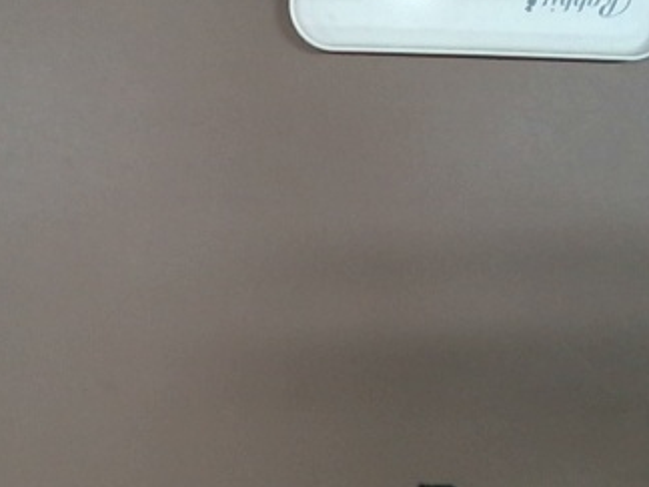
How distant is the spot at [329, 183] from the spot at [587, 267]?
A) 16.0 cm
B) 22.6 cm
B) 22.6 cm
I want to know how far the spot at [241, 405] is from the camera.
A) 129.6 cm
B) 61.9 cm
B) 61.9 cm
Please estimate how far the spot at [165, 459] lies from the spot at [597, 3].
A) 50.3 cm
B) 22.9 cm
A) 50.3 cm
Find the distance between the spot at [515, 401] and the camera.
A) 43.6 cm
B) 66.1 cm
B) 66.1 cm
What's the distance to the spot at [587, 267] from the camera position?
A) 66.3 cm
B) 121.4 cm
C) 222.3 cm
A) 66.3 cm
